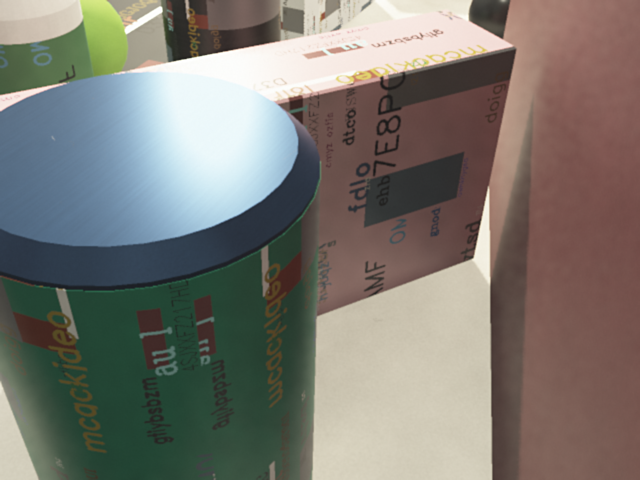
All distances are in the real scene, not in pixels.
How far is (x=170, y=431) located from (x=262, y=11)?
0.727 ft

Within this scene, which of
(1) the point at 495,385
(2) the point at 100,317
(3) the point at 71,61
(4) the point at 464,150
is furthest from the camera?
(3) the point at 71,61

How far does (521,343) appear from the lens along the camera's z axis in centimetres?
19.1

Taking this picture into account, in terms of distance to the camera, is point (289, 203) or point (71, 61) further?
point (71, 61)

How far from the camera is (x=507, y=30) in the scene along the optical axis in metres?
0.343

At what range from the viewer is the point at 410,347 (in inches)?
9.96

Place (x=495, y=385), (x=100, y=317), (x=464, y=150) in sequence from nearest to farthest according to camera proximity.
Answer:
(x=100, y=317) < (x=495, y=385) < (x=464, y=150)

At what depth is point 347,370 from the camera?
9.60 inches

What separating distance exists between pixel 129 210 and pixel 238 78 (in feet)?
0.368

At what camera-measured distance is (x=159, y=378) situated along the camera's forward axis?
11.4 centimetres

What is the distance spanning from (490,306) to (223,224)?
183 millimetres

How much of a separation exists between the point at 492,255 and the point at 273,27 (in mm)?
138

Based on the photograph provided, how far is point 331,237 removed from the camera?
0.243 m

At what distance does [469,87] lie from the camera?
0.770 feet

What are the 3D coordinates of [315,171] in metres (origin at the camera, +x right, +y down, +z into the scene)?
(-0.001, -0.012, 0.124)

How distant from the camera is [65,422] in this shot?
12.2 cm

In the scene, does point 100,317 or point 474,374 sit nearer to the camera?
point 100,317

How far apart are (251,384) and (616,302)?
63 mm

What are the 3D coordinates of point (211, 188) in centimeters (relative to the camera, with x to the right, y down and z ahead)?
(-1.7, -0.8, 11.3)

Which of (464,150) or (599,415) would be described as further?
(464,150)

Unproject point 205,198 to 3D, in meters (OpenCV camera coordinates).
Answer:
(-0.018, -0.007, 0.111)

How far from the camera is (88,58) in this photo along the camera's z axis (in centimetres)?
33.4

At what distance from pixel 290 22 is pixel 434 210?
0.220 meters
